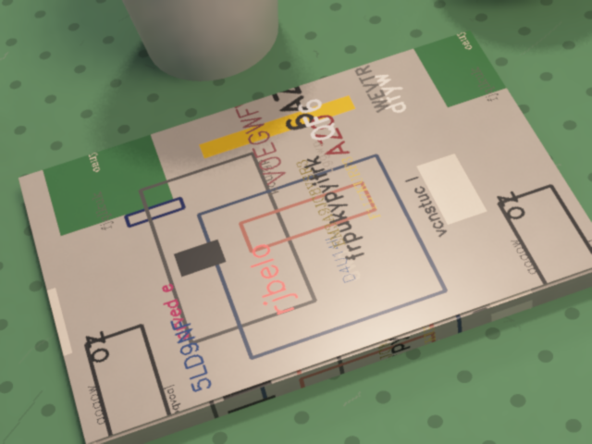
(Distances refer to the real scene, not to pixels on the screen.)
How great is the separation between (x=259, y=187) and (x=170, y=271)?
4.8 centimetres

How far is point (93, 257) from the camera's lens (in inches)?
19.38

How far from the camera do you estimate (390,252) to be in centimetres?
47.5

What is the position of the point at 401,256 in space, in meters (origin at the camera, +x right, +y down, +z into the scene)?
(0.037, 0.012, 0.473)

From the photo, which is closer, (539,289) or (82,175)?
(539,289)

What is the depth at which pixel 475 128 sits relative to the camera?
1.664 feet

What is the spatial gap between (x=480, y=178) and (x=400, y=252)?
0.143 ft

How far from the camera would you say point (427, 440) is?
43.6 centimetres

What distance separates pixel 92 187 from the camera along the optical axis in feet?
1.688

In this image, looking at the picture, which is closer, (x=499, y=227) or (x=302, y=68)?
(x=499, y=227)

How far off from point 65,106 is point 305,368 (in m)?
0.175

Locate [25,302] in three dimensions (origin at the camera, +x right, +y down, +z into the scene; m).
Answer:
(-0.098, 0.029, 0.495)

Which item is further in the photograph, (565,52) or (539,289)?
(565,52)

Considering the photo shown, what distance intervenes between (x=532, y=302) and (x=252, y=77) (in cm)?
16.0

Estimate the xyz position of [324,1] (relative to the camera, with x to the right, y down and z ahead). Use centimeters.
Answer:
(1.2, -9.3, 57.9)

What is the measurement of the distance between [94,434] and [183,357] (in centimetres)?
3.9

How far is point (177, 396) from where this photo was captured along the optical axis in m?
0.449

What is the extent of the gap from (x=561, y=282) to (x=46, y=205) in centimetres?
19.2

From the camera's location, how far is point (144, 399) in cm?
45.0

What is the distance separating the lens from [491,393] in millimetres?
444

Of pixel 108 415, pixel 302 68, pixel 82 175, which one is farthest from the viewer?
pixel 302 68

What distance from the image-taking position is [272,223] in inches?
19.33

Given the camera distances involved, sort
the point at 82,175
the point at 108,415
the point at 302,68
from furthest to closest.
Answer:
the point at 302,68, the point at 82,175, the point at 108,415
